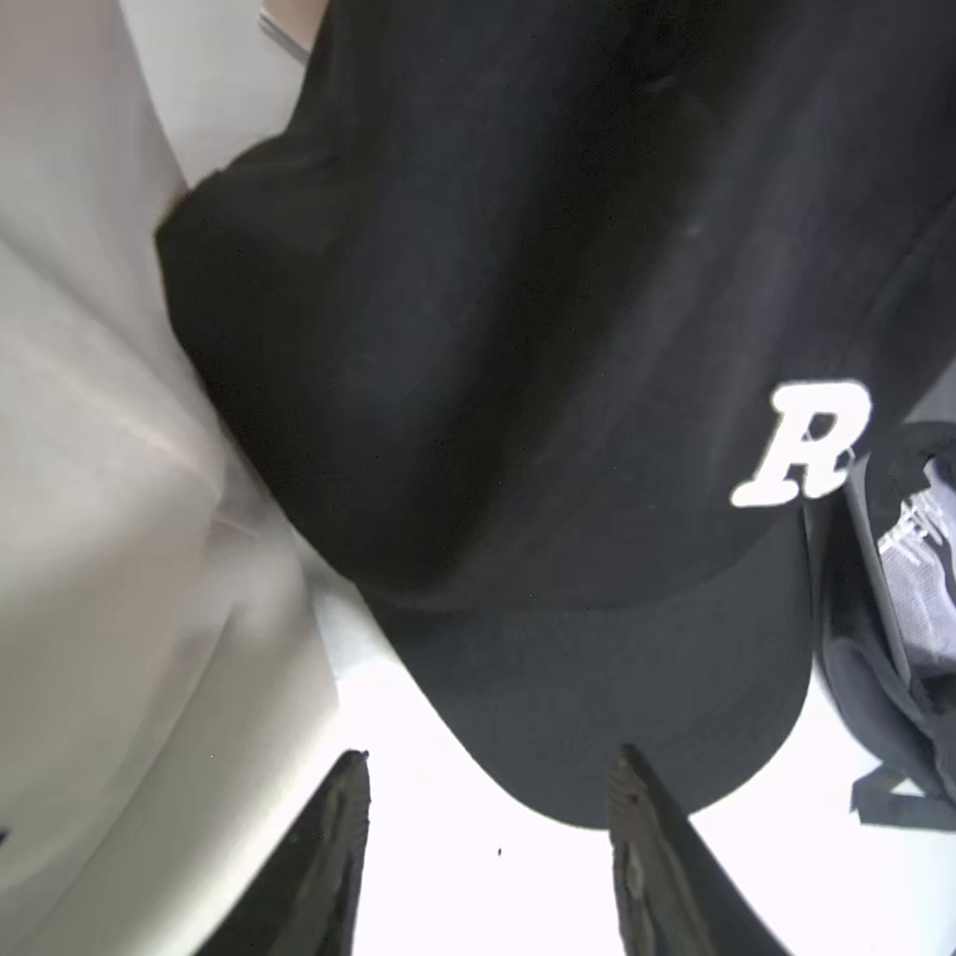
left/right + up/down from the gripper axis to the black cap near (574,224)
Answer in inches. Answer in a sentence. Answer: Aligning the claw with the black cap near (574,224) in the gripper's frame takes 0.4 inches right and 3.3 inches up.
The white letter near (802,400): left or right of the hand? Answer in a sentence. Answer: To center on the white letter near (802,400), the arm must translate right.
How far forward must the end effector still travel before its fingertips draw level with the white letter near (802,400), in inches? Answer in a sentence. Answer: To be level with the white letter near (802,400), the gripper must still advance 1.8 inches.
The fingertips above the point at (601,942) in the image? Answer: Yes.
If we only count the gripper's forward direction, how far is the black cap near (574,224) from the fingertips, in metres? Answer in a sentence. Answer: Only counting the approach direction, the black cap near (574,224) is forward of the fingertip plane by 0.008 metres.
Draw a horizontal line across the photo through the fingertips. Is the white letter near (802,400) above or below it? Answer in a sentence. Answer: The white letter near (802,400) appears above the fingertips in the photo.
